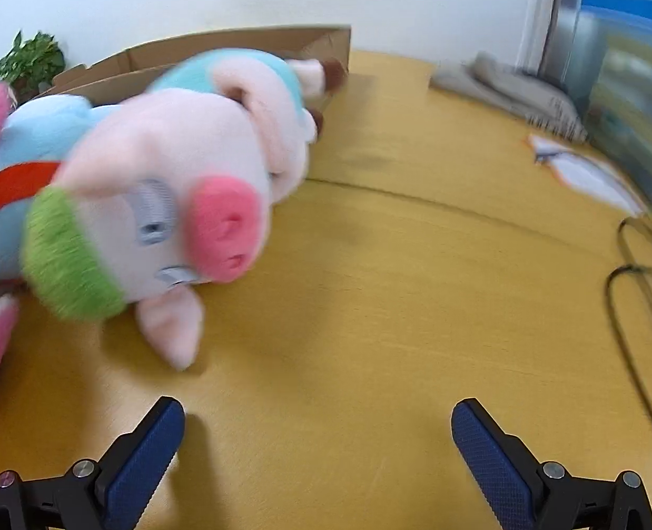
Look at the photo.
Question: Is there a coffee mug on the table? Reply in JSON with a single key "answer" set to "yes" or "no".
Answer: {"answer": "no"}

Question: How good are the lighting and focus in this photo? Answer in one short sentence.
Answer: The scene is brightly lit, but the image is somewhat soft and blurry.

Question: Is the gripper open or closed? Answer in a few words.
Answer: It is open.

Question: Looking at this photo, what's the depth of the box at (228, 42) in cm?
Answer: Looks like 45.3 centimeters.

